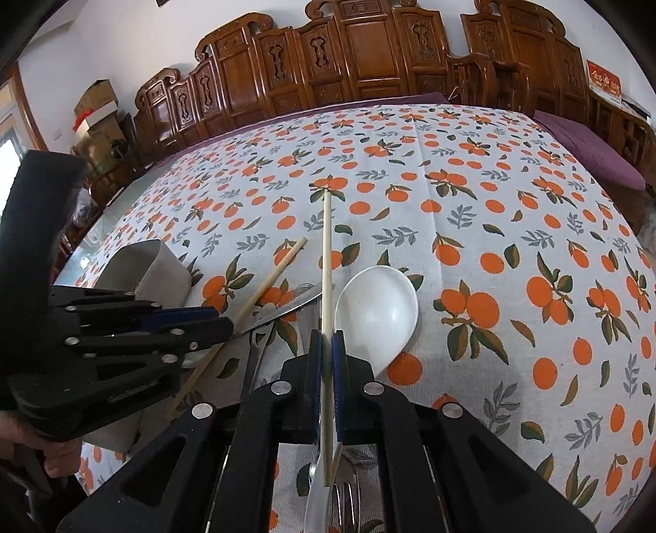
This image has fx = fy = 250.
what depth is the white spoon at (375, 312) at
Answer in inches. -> Approximately 6.0 inches.
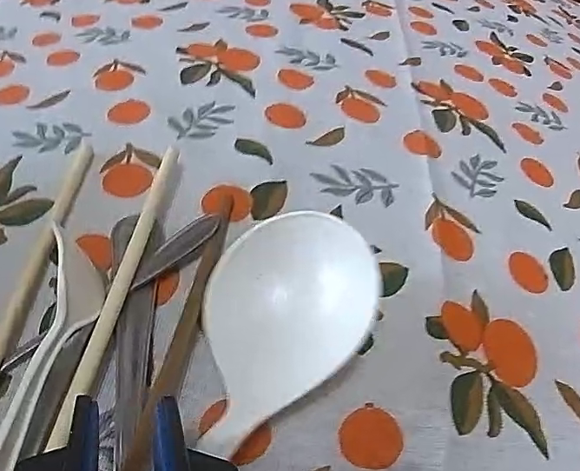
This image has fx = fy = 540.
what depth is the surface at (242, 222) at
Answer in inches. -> Approximately 8.1 inches.
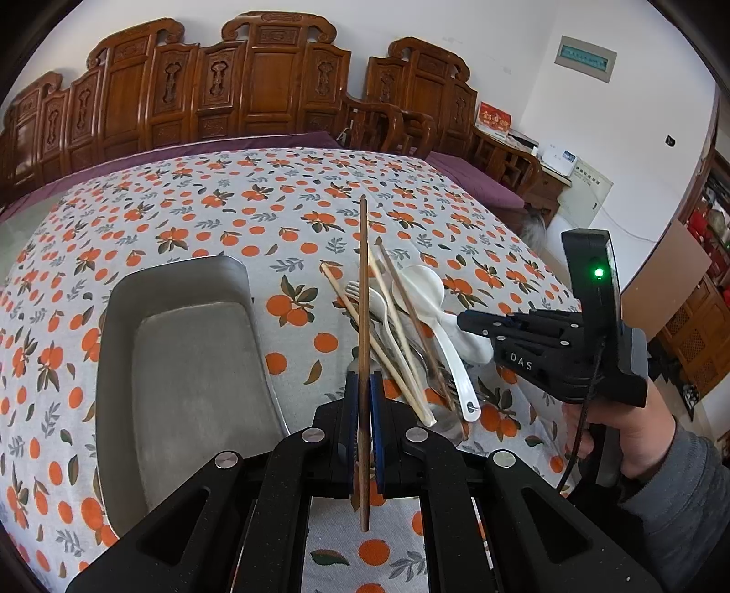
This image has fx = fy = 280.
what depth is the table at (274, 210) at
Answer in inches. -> Approximately 14.6 inches.
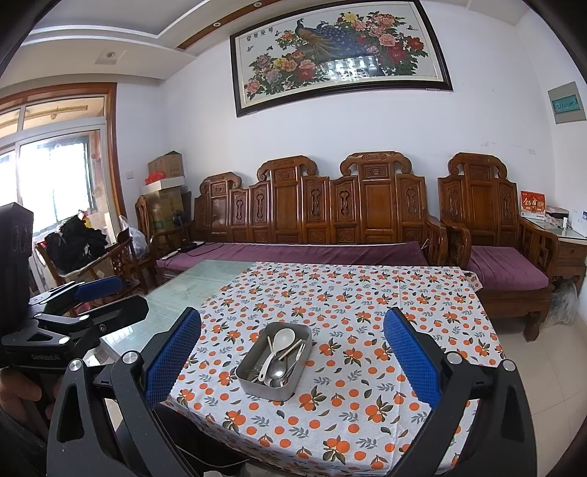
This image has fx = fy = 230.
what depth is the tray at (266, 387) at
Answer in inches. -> Approximately 14.9 inches.
